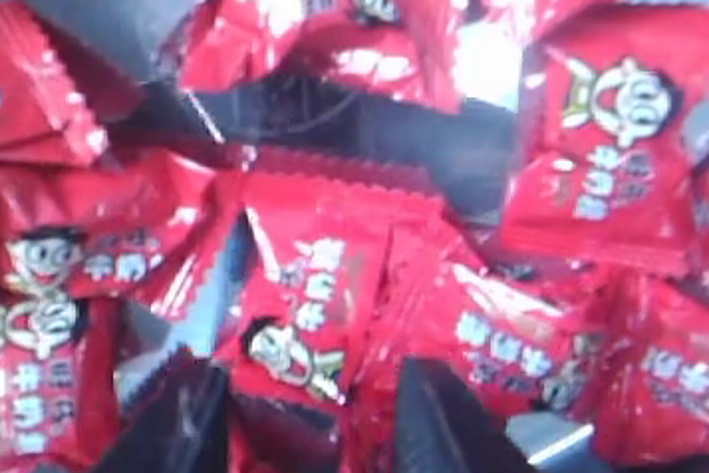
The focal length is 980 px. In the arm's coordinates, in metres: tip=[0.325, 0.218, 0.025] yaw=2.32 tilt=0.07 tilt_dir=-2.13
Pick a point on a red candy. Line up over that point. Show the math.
Red candy: at (598, 193)
Going straight down, the gripper lands at: (317, 339)
Gap right in the picture ~ 0.041 m
Gap up in the picture ~ 0.022 m
Picture right, in the arm's axes = (cos(yaw), sin(yaw)) = (cos(2.32), sin(2.32)) = (-0.681, 0.732)
Picture up, in the arm's axes = (-sin(yaw), cos(yaw)) = (-0.732, -0.681)
Move = gap right * picture right + gap up * picture up = 0.041 * (-0.681, 0.732) + 0.022 * (-0.732, -0.681) = (-0.044, 0.015) m
Goal = tip + move = (0.325, 0.218) + (-0.044, 0.015) = (0.281, 0.233) m
Distance to move = sqrt((-0.044)**2 + 0.015**2) = 0.046 m
Already lined up (within 0.02 m)? 0.046 >= 0.02, so no
